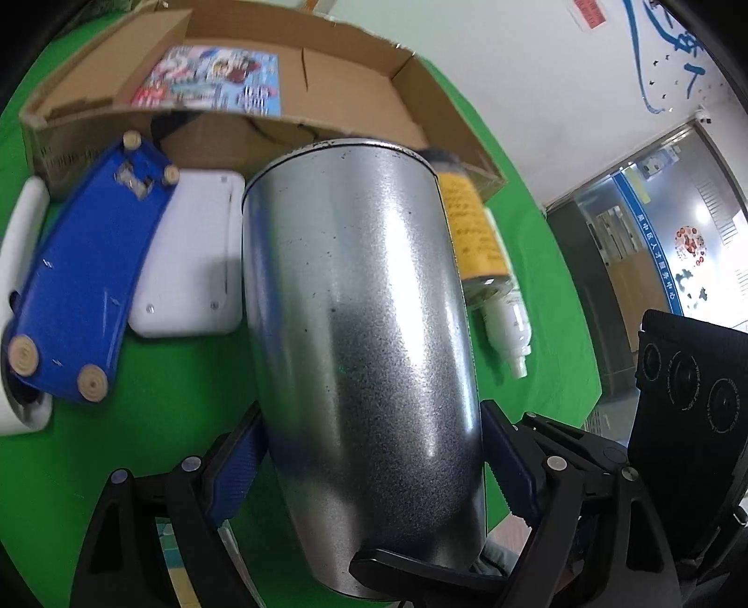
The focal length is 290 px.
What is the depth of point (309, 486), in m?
0.083
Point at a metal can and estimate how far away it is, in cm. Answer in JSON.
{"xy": [360, 328], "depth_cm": 8.3}
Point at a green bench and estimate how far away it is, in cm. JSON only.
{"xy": [178, 370], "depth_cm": 11.6}
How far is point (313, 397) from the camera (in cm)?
8.3
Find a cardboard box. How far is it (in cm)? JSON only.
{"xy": [356, 75], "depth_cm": 30.1}
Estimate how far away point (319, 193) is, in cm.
8.5
